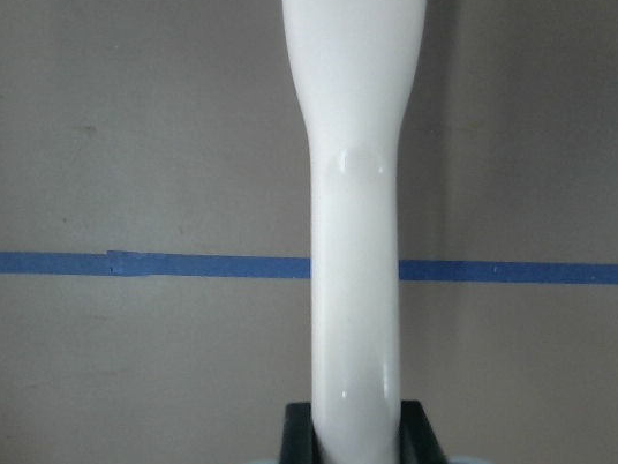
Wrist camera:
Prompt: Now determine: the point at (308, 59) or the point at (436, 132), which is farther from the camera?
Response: point at (436, 132)

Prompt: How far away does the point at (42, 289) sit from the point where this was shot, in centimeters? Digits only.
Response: 23.6

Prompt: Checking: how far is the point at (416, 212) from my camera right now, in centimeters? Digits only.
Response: 23.5

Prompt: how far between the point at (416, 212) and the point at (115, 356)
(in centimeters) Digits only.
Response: 15.1

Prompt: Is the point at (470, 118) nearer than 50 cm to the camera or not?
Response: yep

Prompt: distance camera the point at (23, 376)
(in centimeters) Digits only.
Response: 24.5

